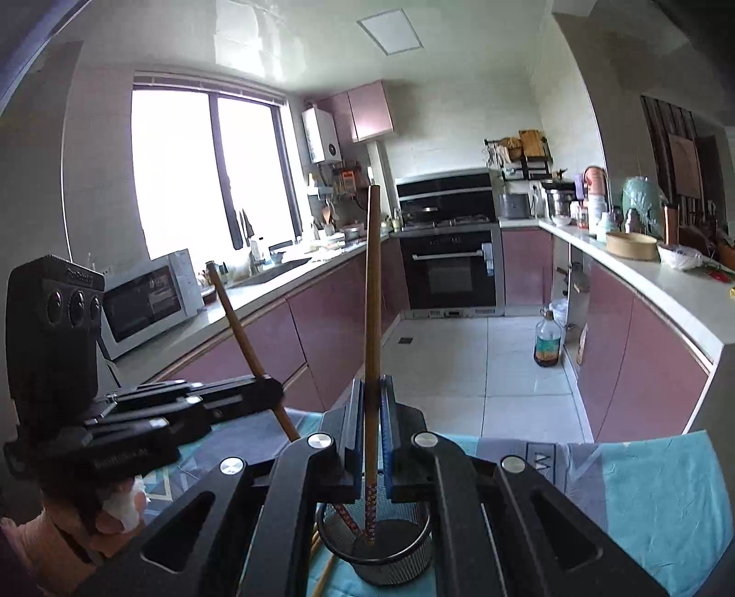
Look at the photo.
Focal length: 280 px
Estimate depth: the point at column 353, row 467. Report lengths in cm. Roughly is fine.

Close to 7 cm.

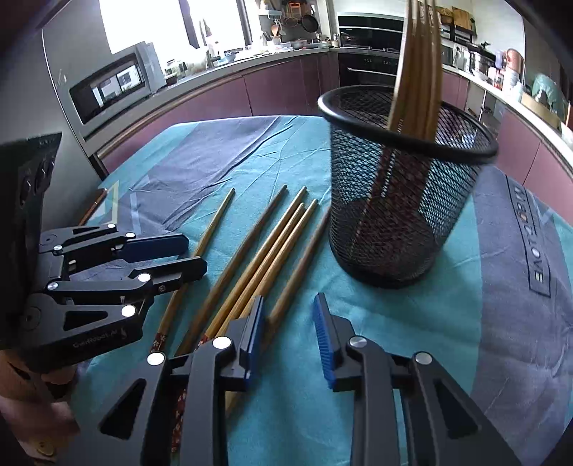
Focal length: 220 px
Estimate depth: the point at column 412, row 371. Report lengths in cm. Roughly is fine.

Close to 6 cm.

